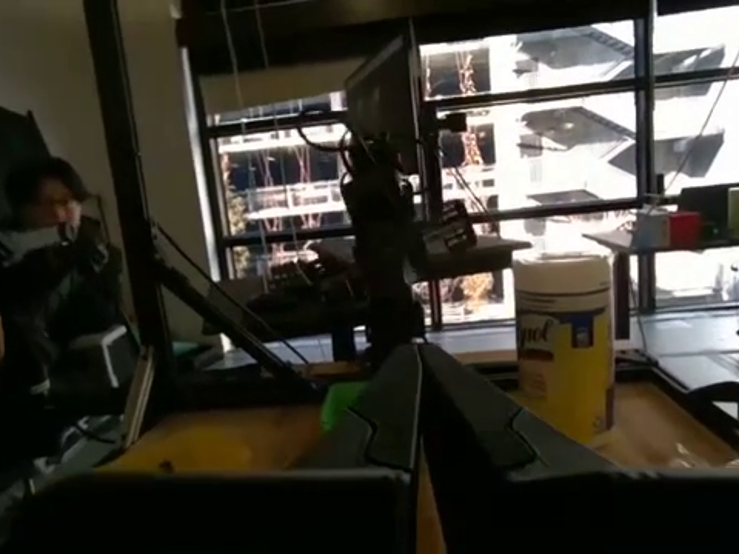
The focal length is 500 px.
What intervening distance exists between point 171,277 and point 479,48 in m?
3.221

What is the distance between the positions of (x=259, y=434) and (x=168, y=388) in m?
0.189

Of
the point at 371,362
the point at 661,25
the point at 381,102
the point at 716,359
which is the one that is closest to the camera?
the point at 371,362

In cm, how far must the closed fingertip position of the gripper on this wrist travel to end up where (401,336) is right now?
62.3

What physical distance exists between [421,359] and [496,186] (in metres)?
3.578

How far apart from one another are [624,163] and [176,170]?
3.035 metres

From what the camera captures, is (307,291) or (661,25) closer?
(307,291)

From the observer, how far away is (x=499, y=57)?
3363mm

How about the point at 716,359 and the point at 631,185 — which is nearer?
the point at 716,359

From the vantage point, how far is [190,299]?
743 mm

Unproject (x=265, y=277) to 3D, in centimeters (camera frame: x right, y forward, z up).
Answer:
(-27.6, 133.8, -0.2)

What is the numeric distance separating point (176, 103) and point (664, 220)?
2.904 meters

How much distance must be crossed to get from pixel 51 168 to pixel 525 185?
2858 mm

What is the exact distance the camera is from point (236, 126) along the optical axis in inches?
136.42

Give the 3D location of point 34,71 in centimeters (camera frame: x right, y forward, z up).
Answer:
(-193.5, 288.2, 118.8)

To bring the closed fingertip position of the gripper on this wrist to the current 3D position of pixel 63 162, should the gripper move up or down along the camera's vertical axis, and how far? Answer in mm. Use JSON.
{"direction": "up", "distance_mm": 379}

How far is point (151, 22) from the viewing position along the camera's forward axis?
3.163 meters

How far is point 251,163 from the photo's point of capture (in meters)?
3.499

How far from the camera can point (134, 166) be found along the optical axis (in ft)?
2.320

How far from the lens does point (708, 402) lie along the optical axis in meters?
0.581

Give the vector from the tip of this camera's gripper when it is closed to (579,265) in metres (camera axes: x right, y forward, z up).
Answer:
(0.209, 0.411, 0.030)

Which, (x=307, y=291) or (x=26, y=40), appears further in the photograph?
(x=26, y=40)

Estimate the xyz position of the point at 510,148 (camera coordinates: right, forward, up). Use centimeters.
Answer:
(98.5, 345.7, 89.6)

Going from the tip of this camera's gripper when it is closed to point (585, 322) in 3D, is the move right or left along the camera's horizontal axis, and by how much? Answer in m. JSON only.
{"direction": "right", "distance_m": 0.214}

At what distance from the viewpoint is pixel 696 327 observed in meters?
3.162

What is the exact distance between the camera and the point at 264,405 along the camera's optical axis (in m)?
0.764

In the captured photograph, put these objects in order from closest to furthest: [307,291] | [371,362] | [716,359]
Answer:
[371,362]
[307,291]
[716,359]
